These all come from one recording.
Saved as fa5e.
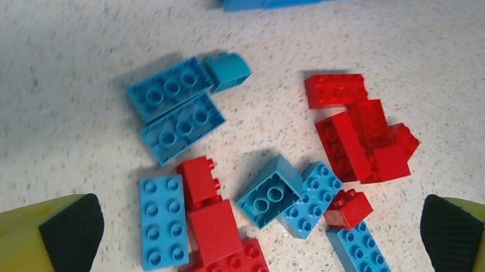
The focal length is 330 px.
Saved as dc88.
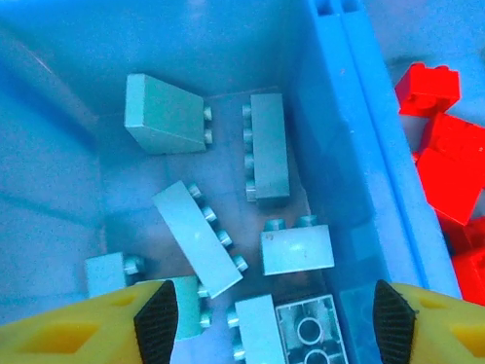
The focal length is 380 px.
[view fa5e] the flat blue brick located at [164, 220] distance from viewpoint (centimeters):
24.2
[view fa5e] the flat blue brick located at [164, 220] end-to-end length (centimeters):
6.3
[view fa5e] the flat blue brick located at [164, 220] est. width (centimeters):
3.2
